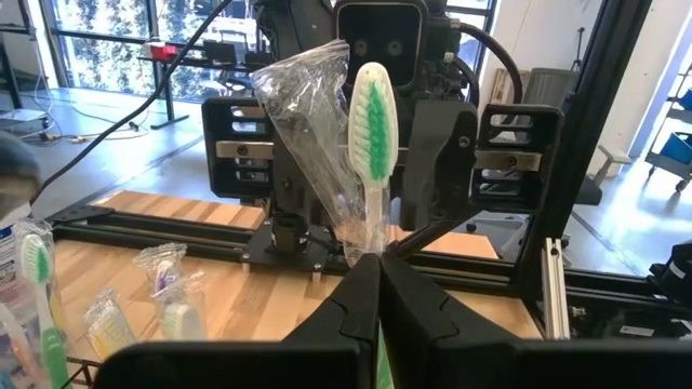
Q: Compare the depth of the point at <203, 75> and the plastic-wrapped green-and-white toothbrush at pixel <371, 151>. Which is farther? Reply in plain English.
A: The point at <203, 75> is the farther one.
Q: Which of these two is further from the camera: the point at <648, 128>, the point at <401, 44>? Reply in plain English.
A: The point at <648, 128>, I'd say.
Q: Which is at a greater distance from the camera, the point at <572, 318> or the point at <135, 26>? Reply in plain English.
A: That's the point at <135, 26>.
Q: Could you estimate how far the point at <115, 99> is from the camera? Reply in plain English.
A: Depth: 4.27m.
Q: Say the depth of the point at <429, 76>. Reply in plain English.
A: 0.19m, roughly.
